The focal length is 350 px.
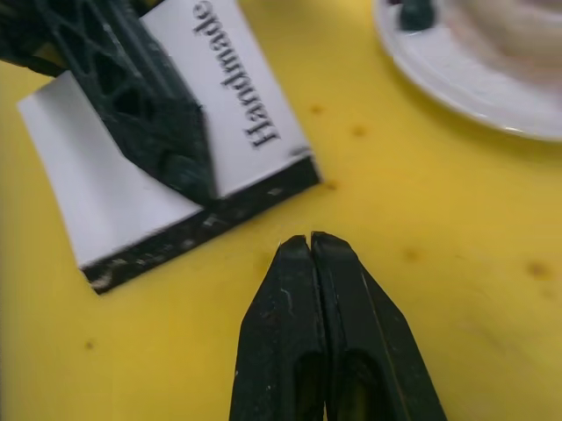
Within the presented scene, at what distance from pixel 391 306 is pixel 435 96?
0.082m

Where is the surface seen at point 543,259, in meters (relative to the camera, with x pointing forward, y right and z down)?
(0.102, 0.079, 0.015)

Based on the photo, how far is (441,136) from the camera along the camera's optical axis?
12.1 cm

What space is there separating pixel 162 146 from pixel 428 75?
0.094 metres

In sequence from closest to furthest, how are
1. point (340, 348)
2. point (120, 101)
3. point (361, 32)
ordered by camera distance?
point (340, 348), point (120, 101), point (361, 32)

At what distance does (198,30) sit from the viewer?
11.5 centimetres

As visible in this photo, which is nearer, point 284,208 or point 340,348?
point 340,348

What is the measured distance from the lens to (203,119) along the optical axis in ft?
0.359

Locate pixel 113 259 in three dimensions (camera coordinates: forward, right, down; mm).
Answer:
(111, -54, 16)

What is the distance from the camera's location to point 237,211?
0.362ft

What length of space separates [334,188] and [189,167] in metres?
0.048

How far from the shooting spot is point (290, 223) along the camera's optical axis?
115 millimetres

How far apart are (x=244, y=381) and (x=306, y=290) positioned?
0.070 feet

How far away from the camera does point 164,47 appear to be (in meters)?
0.115

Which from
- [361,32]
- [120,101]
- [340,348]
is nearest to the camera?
[340,348]

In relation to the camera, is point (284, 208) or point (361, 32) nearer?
point (284, 208)

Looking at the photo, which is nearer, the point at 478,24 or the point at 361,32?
the point at 478,24

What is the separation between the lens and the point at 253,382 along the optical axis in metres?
0.056

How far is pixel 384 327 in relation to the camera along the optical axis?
6.3cm

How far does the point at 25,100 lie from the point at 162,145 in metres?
0.067

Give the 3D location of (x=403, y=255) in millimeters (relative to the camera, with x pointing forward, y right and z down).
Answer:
(108, 39, 15)

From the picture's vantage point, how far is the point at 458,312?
0.100 m
